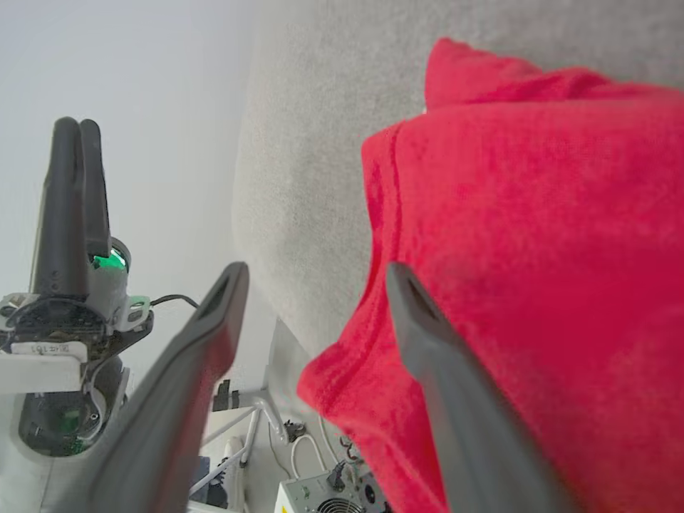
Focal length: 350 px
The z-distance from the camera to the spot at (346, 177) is 224 millimeters.
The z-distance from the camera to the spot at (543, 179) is 115 millimeters.
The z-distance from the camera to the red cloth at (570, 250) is 108 millimeters.
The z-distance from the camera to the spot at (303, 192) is 267 millimeters.
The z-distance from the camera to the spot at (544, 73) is 121 millimeters.
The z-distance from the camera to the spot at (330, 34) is 254 millimeters.
